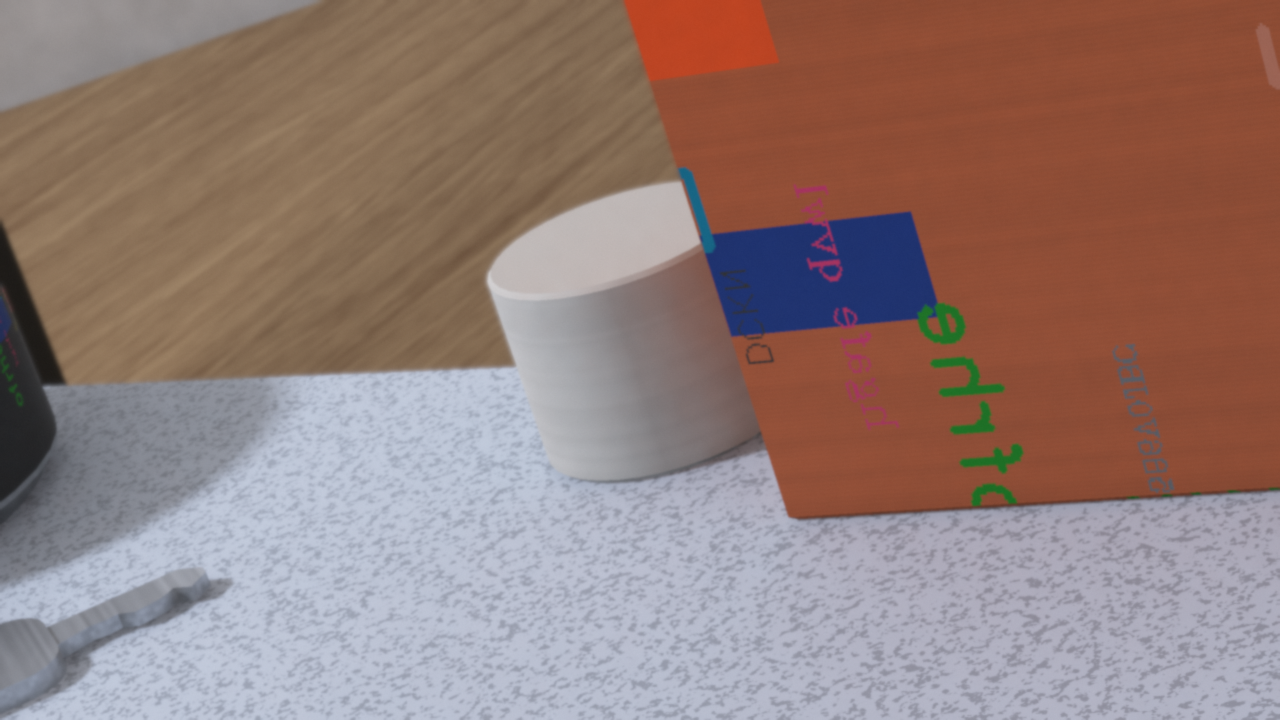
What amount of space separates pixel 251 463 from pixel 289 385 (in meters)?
0.031

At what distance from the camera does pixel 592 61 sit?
129.87 inches

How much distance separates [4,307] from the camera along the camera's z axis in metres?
0.532

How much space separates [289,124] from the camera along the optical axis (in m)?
3.429

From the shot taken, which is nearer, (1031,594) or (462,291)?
(1031,594)

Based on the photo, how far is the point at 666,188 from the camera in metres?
0.480

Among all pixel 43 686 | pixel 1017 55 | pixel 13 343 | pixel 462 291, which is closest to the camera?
pixel 1017 55

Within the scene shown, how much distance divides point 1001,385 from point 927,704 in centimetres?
5.0

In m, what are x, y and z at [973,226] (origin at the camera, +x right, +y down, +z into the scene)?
(0.040, -0.016, 0.401)

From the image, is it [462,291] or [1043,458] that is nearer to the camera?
[1043,458]

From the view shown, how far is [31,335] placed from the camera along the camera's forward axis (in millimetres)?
2050

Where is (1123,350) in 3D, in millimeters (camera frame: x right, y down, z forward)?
(58, -1, 399)

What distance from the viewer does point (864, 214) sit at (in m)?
0.407

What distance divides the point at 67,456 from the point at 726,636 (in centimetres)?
17.2

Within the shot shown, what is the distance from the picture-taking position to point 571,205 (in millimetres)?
2895

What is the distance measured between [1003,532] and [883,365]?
2.6 centimetres

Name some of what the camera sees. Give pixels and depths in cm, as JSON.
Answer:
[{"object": "cylinder", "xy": [622, 339], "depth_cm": 45.3}]

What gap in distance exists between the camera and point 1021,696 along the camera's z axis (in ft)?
1.221
